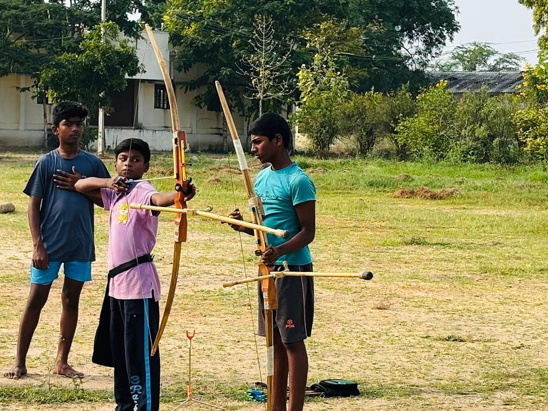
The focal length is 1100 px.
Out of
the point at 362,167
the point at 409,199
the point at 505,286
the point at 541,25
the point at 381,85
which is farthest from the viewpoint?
the point at 381,85

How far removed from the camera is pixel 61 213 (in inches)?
293

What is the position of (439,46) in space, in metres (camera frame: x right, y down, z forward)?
(9.24, -8.87, 61.69)

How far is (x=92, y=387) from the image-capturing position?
285 inches

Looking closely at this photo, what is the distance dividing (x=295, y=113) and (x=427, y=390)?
1459 inches

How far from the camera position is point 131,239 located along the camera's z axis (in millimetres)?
5917

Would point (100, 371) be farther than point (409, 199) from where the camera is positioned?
No

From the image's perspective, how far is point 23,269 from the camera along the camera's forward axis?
1274cm

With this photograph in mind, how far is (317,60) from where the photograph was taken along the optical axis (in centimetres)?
4617

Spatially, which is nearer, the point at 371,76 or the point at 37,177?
the point at 37,177

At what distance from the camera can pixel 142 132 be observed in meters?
51.0

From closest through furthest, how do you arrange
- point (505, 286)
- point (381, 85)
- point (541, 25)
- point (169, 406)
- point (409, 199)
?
point (169, 406) < point (505, 286) < point (409, 199) < point (541, 25) < point (381, 85)

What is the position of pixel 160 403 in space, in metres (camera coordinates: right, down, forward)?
(-0.72, 1.25, 6.86)

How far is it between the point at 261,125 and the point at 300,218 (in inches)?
22.2

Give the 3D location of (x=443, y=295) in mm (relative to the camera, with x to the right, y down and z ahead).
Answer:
(1806, 960, 11734)

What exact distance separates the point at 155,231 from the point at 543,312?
5.81 metres

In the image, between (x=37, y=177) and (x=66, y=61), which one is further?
(x=66, y=61)

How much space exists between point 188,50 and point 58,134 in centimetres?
4241

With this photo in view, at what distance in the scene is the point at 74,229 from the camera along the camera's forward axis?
7.45 meters

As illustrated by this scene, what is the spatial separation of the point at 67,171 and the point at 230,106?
142 ft

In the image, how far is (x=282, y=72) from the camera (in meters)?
47.3

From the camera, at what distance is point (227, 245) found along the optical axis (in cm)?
1562

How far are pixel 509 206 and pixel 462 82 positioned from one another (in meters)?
47.2
